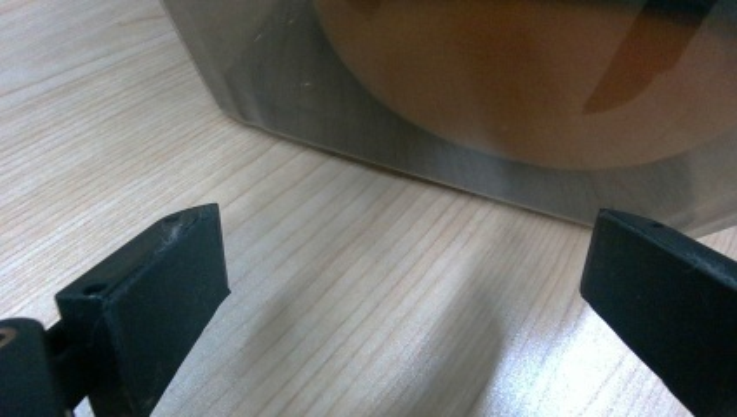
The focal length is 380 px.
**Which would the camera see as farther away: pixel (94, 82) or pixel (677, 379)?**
Pixel (94, 82) is deeper.

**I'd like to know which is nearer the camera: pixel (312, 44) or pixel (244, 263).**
The closer one is pixel (312, 44).

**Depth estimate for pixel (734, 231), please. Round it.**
About 0.14 m.

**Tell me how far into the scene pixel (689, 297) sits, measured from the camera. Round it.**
The depth is 0.07 m.

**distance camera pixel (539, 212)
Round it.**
Approximately 0.14 m.

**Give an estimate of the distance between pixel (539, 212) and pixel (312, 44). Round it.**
That's roughly 0.10 m.

